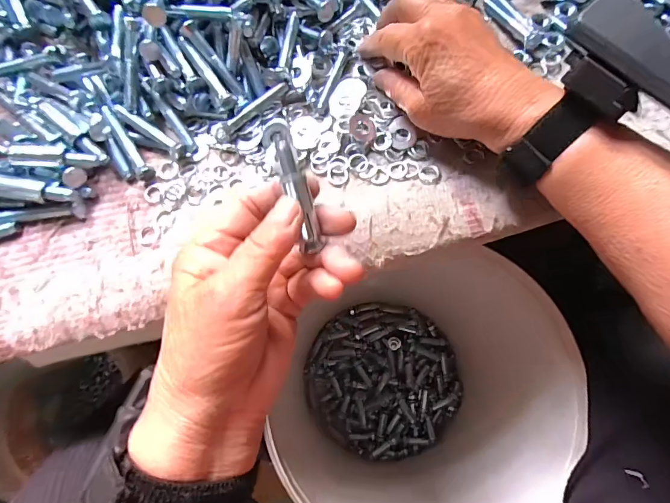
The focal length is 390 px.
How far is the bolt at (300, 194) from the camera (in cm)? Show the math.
Edges: (278, 134), (317, 252)
Actual span ≈ 6.0 cm
Span in pixels = √((317 - 278)² + (252 - 134)²) = 124 px
Distance = focal length · actual span / span in pixels = 390 · 6.0 / 124 = 18.9 cm
